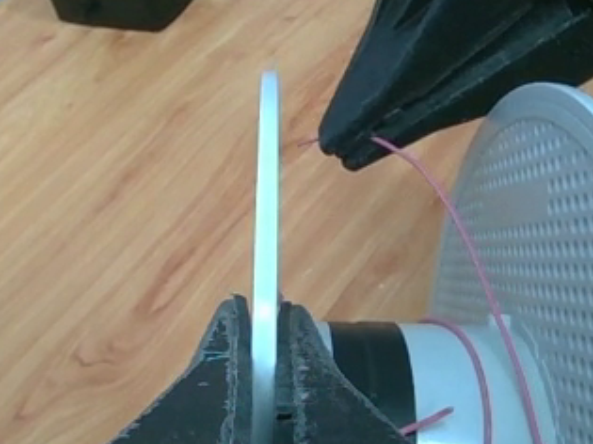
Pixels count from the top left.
Question: Find a hub. Give the pixel, then the depth in mm.
Answer: (443,375), 178 mm

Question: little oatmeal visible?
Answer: no

Question: I'm trying to figure out if the spot at pixel (53,174) or the spot at pixel (469,237) is closer to the camera. Which?
Answer: The spot at pixel (469,237) is nearer the lens.

Question: Please tell me the depth of the grey spool seen at (592,294) as seen from the camera. Answer in mm.
Answer: Around 153 mm.

Question: Which is more close to camera, the spot at pixel (418,153) or the spot at pixel (232,348)?
Answer: It looks like the spot at pixel (232,348) is nearer.

